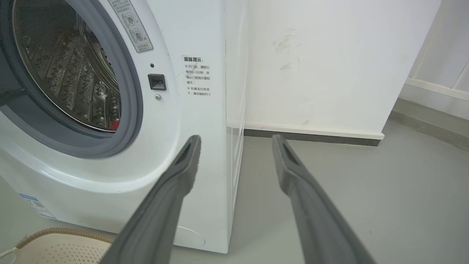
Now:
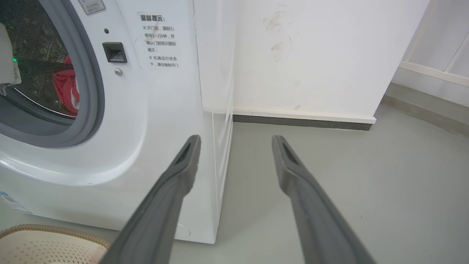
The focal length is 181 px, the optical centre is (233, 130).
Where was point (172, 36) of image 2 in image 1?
[207, 72]
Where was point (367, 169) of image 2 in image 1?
[376, 185]
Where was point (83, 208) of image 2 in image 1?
[108, 214]
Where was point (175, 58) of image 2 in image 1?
[208, 89]
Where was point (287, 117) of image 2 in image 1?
[296, 132]
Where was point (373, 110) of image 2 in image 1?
[381, 126]
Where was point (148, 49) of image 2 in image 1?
[187, 82]
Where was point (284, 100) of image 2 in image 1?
[293, 116]
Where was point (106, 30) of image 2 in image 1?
[152, 65]
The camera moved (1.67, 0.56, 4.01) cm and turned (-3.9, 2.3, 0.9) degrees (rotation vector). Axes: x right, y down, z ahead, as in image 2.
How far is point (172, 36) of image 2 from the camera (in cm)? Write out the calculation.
Same point in image 1: (207, 72)
Lens distortion: small
Corrected for the turn = (207, 72) rotated by (3.9, -2.3, -0.9) degrees = (198, 58)
Shift in x = 198 - 172 = 26 px
Pixels from centre = 198 - 233 = -35 px
Depth = (focal length × move right - pixels from centre × move ahead) / shift = (181 × 1.67 - (-35) × 4.01) / 26 = (302.27 - (-140.35)) / 26 = 442.62 / 26 = 17.0 cm
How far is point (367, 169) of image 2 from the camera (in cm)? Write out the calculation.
Same point in image 1: (376, 185)
Lens distortion: small
Corrected for the turn = (376, 185) rotated by (3.9, -2.3, -0.9) degrees = (363, 168)
Shift in x = 363 - 367 = -4 px, too small to triangulate
Depth ≈ 68.3 cm
